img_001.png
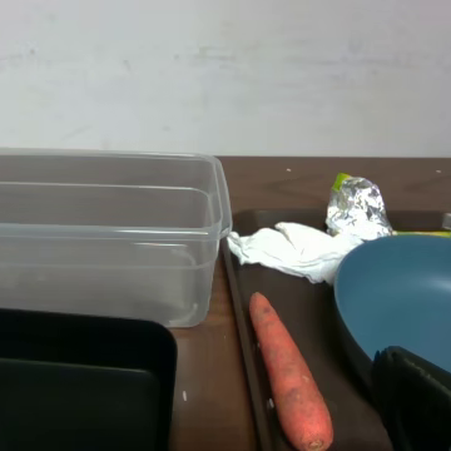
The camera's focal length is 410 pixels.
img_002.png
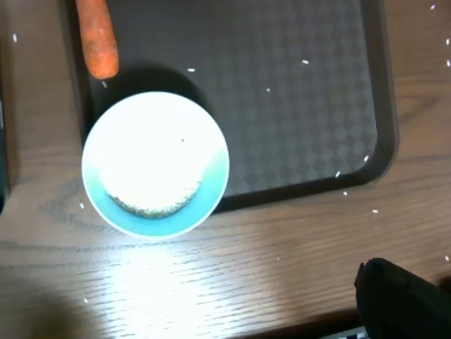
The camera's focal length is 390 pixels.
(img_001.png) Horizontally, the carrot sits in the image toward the right.
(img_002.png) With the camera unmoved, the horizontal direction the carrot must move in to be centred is right.
